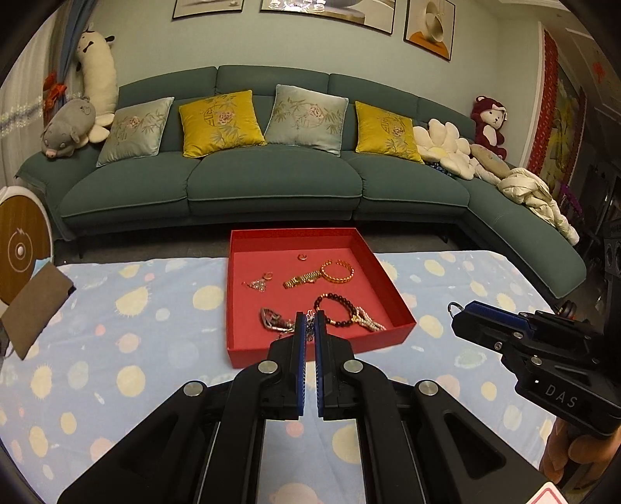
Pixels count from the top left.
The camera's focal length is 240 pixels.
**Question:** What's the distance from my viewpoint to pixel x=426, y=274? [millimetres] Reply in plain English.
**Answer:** The estimated depth of pixel x=426, y=274 from the camera is 456 mm.

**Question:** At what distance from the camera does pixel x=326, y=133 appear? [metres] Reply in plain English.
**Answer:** The z-distance from the camera to pixel x=326, y=133 is 1.131 m.

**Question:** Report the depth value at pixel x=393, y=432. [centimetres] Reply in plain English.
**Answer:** In this image, the depth of pixel x=393, y=432 is roughly 4.9 cm.

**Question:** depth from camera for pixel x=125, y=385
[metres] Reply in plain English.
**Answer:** In this image, the depth of pixel x=125, y=385 is roughly 0.203 m.

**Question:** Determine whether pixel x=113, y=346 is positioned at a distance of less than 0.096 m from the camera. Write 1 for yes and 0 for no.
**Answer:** 0

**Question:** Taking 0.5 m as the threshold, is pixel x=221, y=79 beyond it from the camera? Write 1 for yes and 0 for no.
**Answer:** 1

